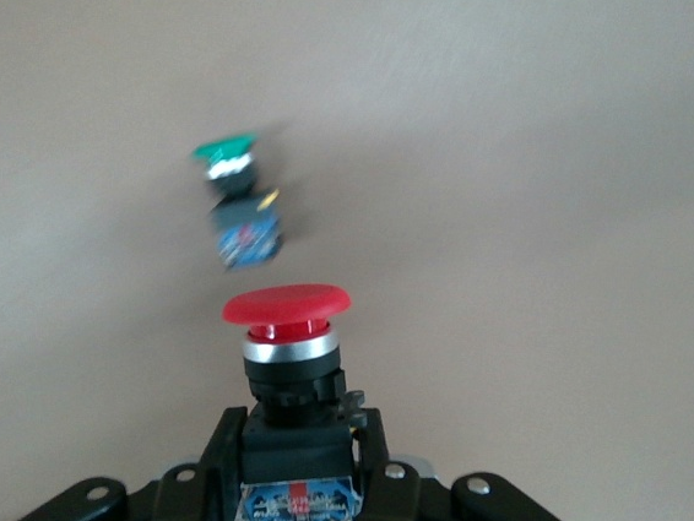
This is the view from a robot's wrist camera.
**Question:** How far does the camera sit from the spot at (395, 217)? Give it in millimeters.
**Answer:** 323

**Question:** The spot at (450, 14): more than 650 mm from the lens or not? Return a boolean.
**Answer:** False

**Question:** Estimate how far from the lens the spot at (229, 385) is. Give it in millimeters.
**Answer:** 361

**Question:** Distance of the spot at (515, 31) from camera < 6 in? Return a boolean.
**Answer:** False

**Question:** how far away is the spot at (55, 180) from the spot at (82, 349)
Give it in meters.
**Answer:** 0.129

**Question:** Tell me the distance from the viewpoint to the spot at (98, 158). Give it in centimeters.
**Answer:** 31.4

